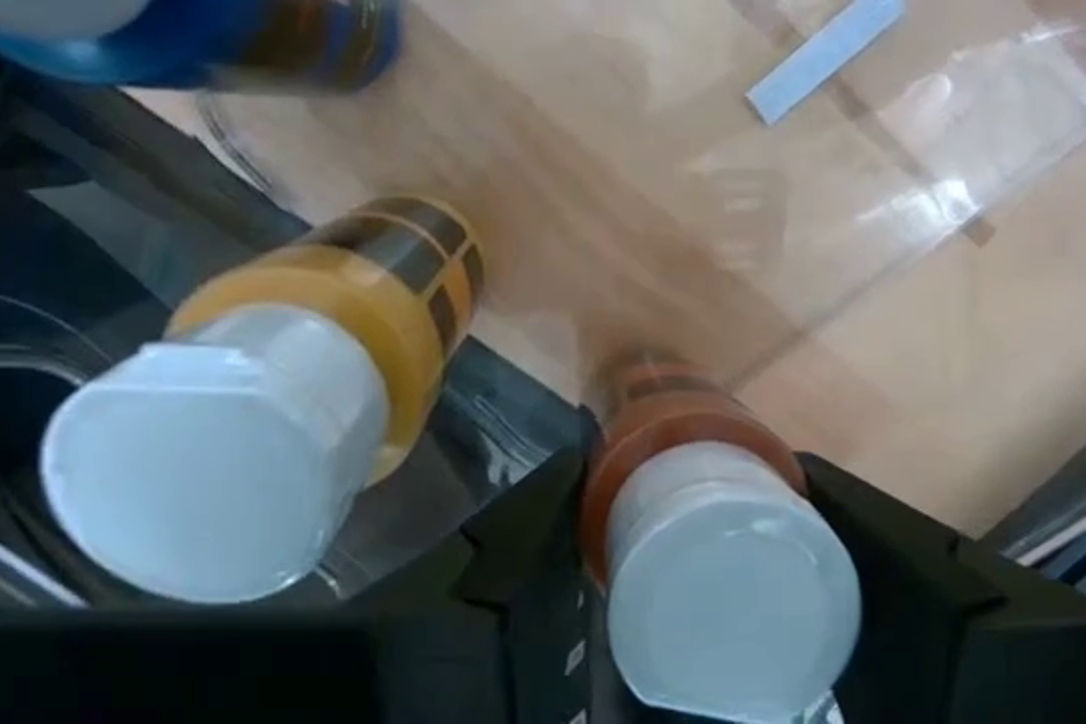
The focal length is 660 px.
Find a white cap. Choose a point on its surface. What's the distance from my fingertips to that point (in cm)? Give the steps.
Where the fingertips would meet: at (688, 475), depth ≈ 10.9 cm
White cap: at (208, 453), depth ≈ 6.0 cm
Forward = object depth − fingertip depth = 6.0 − 10.9 = -4.9 cm
Right of the fingertips ≈ -4.9 cm
Down from the fingertips ≈ -1.0 cm
Total distance = √(forward² + right² + down²) = √((-4.9)² + (-4.9)² + (-1.0)²) = 7.0 cm
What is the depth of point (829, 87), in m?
0.15
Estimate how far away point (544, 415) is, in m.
0.18
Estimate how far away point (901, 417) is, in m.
0.19
